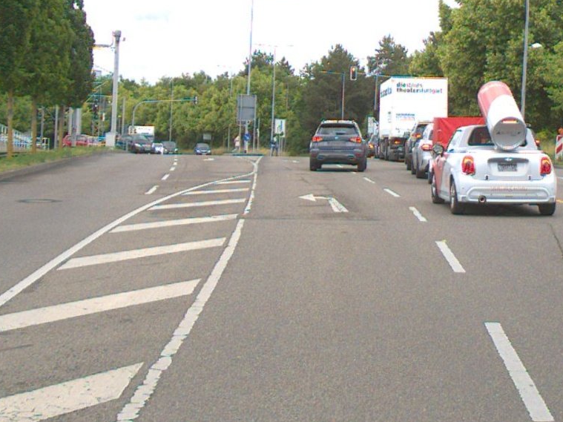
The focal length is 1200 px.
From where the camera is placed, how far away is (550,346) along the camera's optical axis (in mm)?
8018

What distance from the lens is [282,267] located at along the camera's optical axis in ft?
39.4

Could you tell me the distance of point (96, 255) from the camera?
42.4 ft

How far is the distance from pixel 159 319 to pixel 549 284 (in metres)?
3.96

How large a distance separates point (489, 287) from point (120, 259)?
394 cm

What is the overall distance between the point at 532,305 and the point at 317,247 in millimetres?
4454

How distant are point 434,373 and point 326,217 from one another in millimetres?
10665

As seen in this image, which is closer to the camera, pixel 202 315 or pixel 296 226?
pixel 202 315

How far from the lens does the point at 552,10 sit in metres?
61.0

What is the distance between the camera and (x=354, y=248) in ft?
45.0

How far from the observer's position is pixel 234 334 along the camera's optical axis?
8438 millimetres

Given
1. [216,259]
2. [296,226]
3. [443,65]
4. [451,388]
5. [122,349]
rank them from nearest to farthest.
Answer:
[451,388]
[122,349]
[216,259]
[296,226]
[443,65]

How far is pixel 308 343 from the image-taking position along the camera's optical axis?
8093 millimetres

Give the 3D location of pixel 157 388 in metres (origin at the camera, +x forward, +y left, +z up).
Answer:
(6.75, 0.67, -0.92)

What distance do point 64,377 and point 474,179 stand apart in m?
12.8

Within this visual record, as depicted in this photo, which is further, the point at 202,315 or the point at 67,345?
the point at 202,315

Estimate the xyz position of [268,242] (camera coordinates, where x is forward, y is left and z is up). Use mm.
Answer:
(14340, 151, -357)

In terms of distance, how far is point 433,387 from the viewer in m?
6.85

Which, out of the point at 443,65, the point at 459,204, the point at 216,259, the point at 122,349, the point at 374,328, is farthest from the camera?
the point at 443,65

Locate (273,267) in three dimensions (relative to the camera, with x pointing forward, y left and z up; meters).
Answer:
(11.96, 0.07, -0.53)

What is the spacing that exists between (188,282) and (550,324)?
347cm

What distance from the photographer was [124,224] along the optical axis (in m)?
16.5

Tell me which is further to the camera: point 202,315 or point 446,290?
point 446,290
